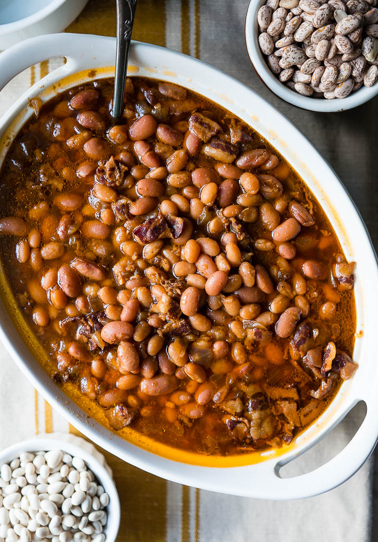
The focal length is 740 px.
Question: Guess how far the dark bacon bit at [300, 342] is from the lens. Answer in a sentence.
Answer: The dark bacon bit at [300, 342] lies at roughly 0.356 meters from the camera.

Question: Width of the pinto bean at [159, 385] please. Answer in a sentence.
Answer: To grasp the pinto bean at [159, 385], the gripper must open about 0.009 meters.

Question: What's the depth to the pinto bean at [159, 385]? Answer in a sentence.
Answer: Relative to the camera, the pinto bean at [159, 385] sits at a depth of 0.355 meters.

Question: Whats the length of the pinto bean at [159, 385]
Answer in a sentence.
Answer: In real life, the pinto bean at [159, 385] is about 0.018 meters long.

